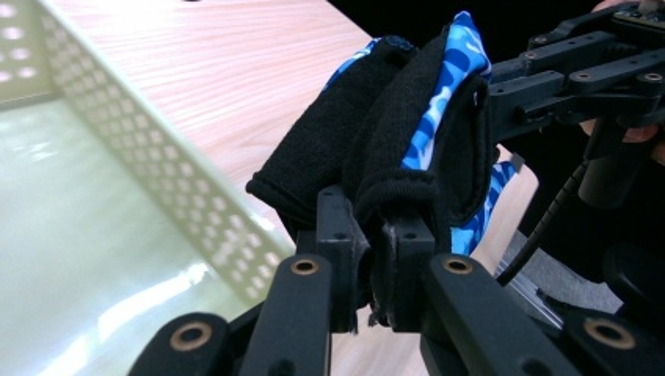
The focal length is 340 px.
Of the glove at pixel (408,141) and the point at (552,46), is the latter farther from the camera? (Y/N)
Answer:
Y
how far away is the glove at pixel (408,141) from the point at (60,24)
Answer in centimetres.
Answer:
26 cm
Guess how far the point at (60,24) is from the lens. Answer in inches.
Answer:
I'd estimate 9 in.
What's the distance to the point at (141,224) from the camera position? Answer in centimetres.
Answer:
Close to 24 cm.
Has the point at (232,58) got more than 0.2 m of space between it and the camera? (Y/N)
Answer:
Y
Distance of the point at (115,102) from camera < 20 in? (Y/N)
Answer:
Y
